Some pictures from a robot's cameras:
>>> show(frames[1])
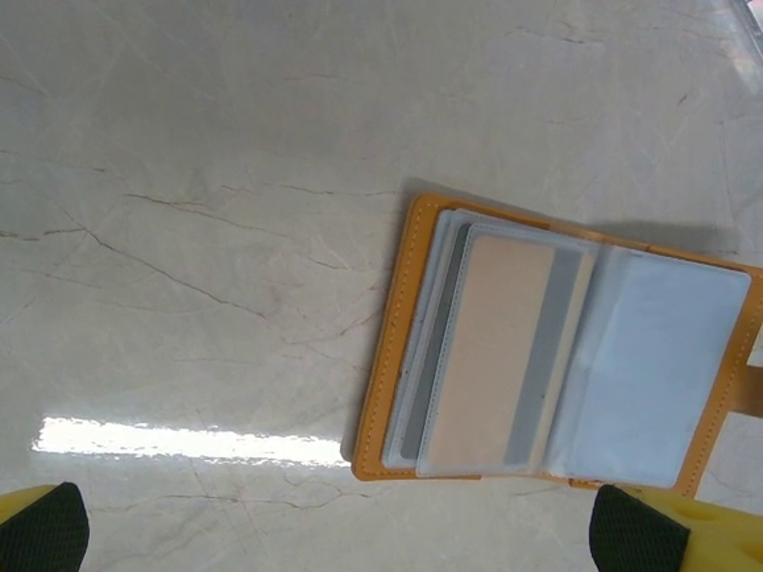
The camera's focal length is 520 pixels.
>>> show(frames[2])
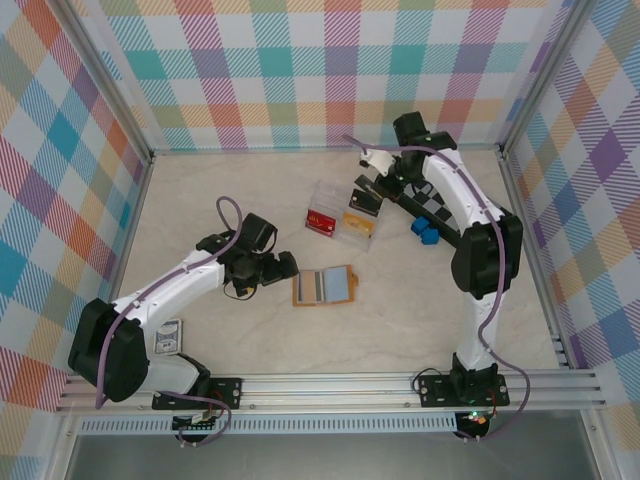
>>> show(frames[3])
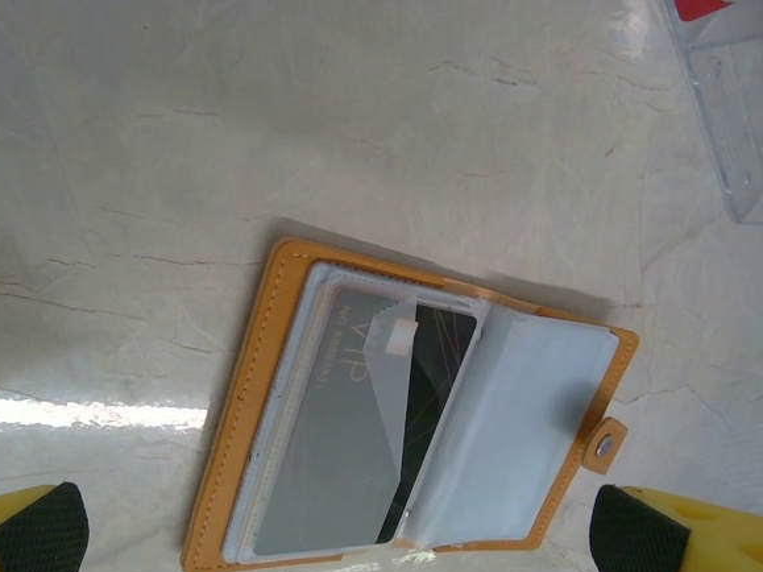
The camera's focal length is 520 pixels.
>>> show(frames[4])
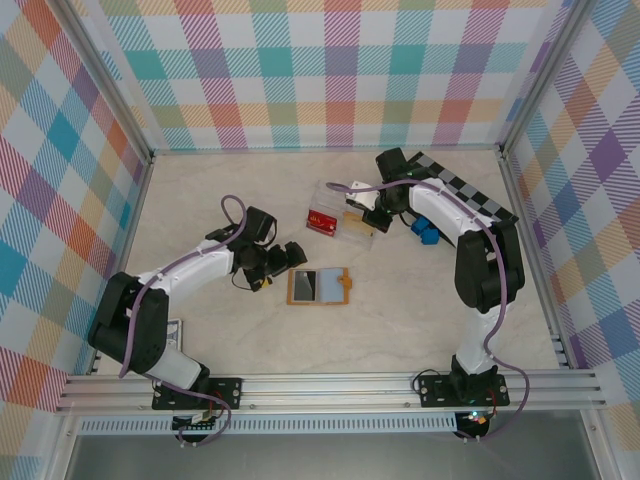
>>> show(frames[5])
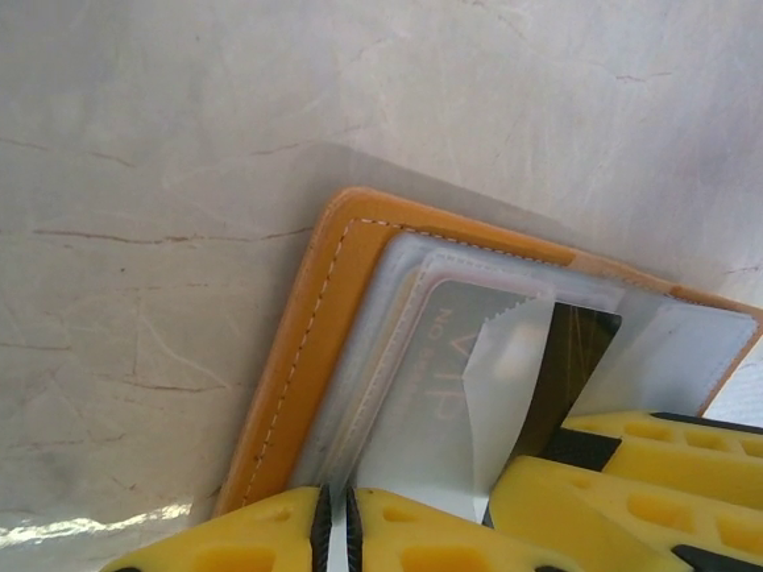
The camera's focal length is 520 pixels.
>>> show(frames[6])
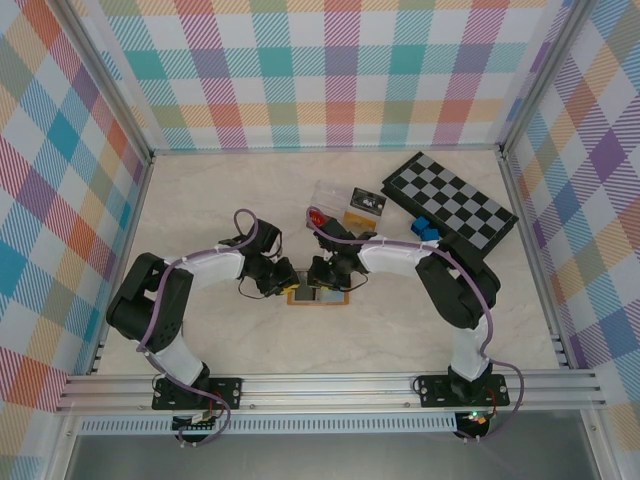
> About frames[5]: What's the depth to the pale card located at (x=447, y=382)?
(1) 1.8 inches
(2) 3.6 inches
2
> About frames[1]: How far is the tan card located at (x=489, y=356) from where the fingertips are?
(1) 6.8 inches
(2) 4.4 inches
2
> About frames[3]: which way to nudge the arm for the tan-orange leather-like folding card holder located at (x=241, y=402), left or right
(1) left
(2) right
1
